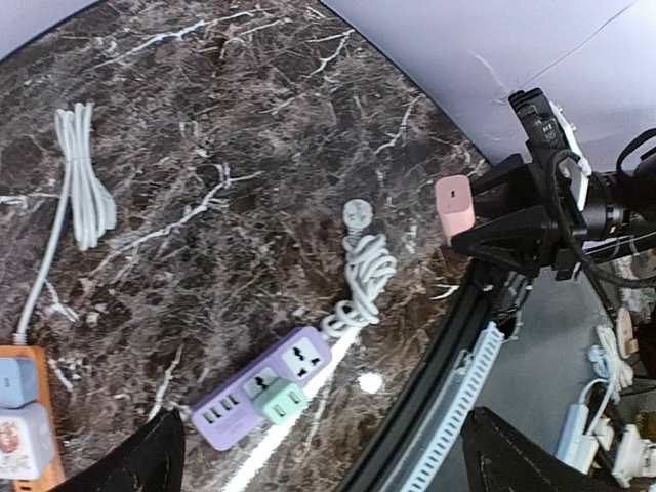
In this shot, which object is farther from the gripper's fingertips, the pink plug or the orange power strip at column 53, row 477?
the orange power strip
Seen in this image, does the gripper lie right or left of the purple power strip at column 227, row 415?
right
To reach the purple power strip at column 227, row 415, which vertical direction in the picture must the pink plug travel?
down
